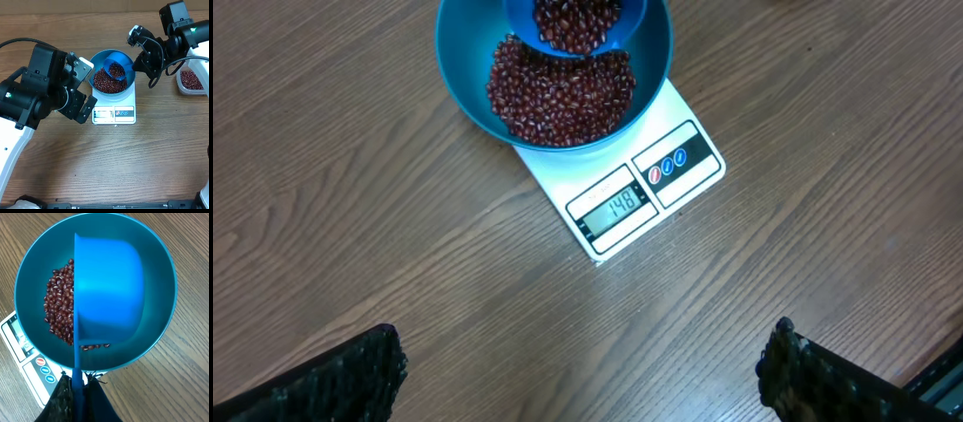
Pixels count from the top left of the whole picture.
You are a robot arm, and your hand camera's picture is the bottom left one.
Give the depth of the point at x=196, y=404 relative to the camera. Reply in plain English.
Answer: 26.8 cm from the camera.
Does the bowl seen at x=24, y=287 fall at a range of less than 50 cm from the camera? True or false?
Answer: true
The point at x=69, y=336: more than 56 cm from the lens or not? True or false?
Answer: false
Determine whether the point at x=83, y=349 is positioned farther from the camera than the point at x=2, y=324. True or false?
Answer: false
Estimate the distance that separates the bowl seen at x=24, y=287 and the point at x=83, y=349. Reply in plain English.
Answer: 10.3 cm or so.
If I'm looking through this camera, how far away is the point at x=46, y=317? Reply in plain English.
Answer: It's 24.1 cm away.
